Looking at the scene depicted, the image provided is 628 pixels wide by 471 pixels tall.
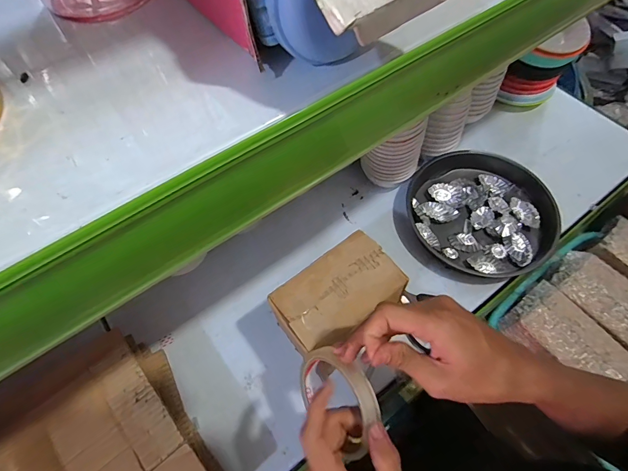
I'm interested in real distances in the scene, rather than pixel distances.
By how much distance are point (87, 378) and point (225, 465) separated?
0.570 ft

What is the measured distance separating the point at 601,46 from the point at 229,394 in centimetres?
216.0

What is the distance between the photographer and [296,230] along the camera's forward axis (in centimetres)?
55.6

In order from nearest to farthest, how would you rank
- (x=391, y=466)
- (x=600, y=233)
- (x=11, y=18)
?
(x=11, y=18)
(x=391, y=466)
(x=600, y=233)

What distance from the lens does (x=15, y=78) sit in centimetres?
18.6

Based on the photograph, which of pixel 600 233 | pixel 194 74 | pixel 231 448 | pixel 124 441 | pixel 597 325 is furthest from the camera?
pixel 600 233

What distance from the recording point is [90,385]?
0.383 meters

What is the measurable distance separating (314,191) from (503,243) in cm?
29.6

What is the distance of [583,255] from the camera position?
49.9 centimetres

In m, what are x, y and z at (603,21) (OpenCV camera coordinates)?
(1.423, -1.049, 1.704)

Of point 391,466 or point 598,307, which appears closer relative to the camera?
point 391,466

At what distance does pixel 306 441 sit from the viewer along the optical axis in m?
0.250

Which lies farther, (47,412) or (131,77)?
(47,412)

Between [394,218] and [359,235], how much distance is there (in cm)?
16.9

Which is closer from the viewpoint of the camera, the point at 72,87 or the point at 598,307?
the point at 72,87

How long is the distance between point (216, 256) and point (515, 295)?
461mm

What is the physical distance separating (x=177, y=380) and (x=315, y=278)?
0.226m

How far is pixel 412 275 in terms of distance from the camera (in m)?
0.503

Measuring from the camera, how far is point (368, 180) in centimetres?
58.4

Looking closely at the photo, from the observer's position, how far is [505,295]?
0.557 m

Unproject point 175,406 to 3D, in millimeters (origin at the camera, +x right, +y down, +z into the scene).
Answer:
(-154, 192, 406)

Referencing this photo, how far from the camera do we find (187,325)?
0.492 metres

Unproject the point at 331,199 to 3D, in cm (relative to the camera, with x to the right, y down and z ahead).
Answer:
(3.0, -5.7, 57.6)
